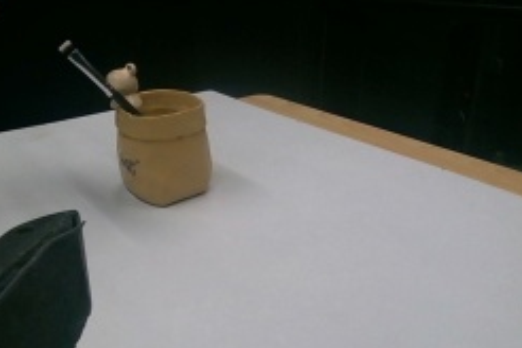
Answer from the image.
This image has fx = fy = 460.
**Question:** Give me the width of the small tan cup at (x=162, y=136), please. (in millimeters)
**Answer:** It measures about 69 mm.

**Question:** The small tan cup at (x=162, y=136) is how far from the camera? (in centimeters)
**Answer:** The small tan cup at (x=162, y=136) sits about 35.0 cm away.

